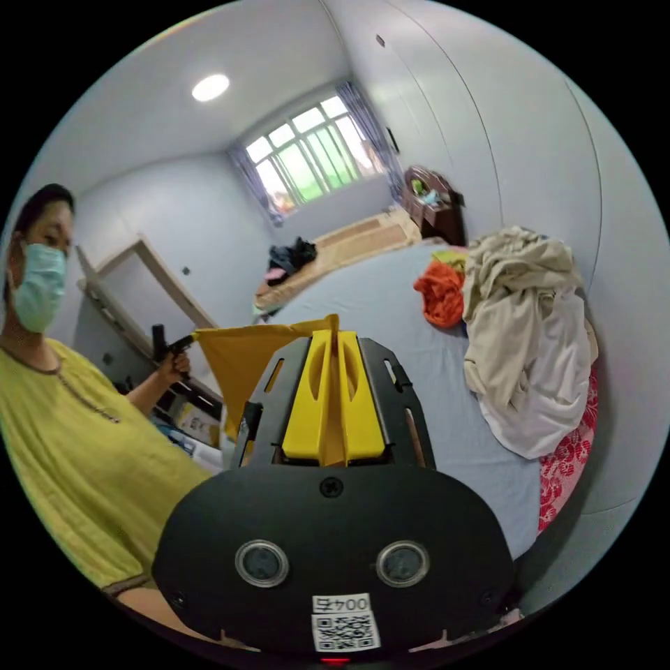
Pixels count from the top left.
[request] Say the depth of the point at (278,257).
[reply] About 292.5 cm
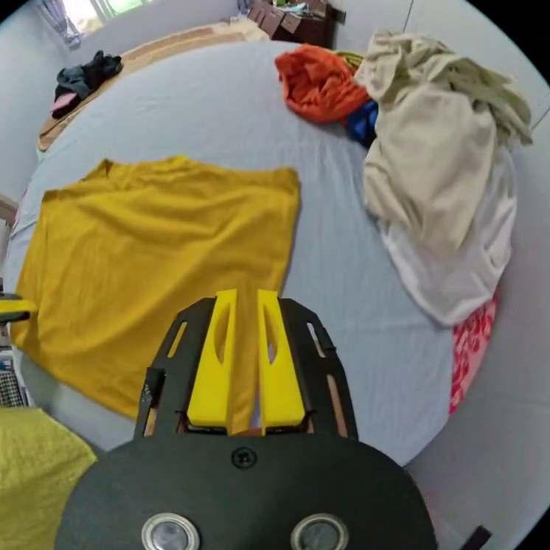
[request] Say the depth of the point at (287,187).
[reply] About 36.3 cm
